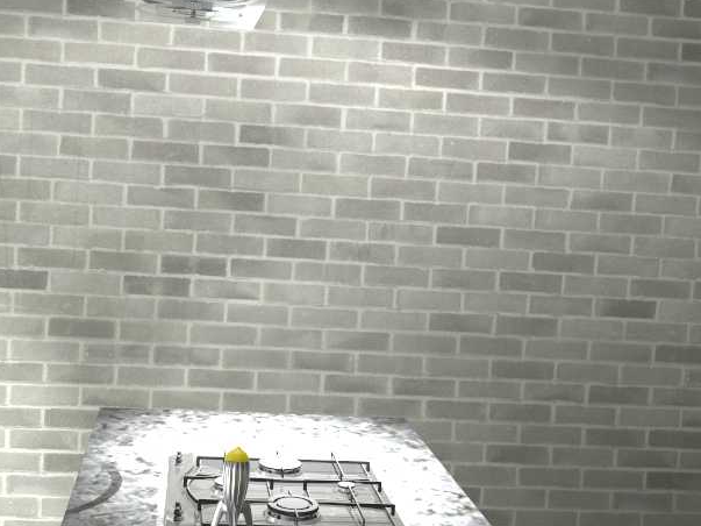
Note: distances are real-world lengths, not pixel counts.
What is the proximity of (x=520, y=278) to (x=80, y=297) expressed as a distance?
173 cm

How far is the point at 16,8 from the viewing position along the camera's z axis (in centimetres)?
376

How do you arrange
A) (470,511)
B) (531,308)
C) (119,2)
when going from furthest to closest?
1. (531,308)
2. (119,2)
3. (470,511)

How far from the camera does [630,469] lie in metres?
4.34

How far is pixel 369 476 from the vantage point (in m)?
2.47

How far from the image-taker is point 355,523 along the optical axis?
2176 millimetres

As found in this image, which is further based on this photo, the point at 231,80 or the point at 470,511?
the point at 231,80

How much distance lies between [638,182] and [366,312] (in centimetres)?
122

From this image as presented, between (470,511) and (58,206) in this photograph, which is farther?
(58,206)

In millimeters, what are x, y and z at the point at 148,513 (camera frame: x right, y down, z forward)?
(-422, 521, 2154)

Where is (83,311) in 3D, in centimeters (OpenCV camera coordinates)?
(-103, 19, 392)

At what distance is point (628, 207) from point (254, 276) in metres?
1.53

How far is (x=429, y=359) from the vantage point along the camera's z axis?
4159 mm

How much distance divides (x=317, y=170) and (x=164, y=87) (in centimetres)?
67

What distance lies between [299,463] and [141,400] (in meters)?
1.66

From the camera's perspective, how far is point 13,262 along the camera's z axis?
3859 mm

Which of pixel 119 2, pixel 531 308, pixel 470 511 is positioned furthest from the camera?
pixel 531 308

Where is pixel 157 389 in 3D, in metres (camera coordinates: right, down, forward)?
(-0.75, 0.49, 4.00)

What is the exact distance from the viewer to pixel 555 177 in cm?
416

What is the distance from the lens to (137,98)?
386 centimetres

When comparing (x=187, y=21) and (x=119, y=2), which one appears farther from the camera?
(x=119, y=2)

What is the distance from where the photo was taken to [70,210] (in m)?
3.87

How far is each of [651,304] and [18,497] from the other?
263 centimetres
